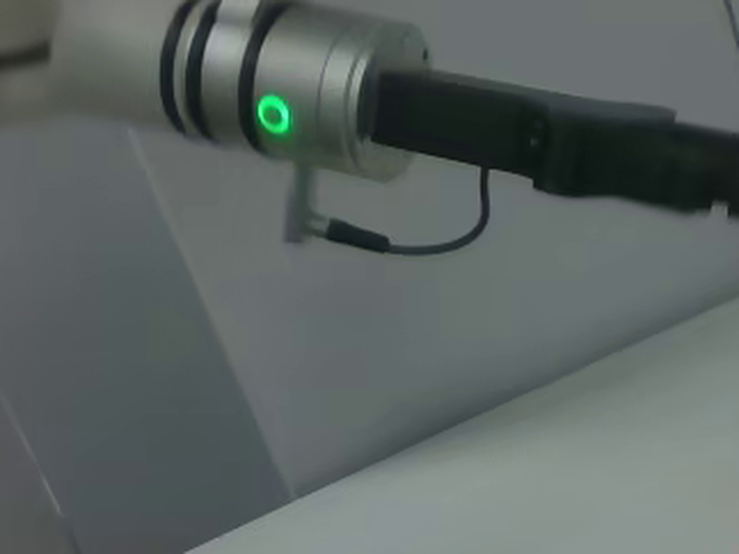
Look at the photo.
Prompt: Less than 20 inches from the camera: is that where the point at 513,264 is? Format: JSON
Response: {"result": false}

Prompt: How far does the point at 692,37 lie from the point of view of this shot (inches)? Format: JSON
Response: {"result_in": 36.0}

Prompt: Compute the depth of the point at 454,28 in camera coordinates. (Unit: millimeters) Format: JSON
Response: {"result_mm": 883}

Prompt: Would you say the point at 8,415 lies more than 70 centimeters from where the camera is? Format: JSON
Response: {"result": true}

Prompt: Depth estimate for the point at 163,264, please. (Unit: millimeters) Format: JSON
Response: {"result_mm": 1187}

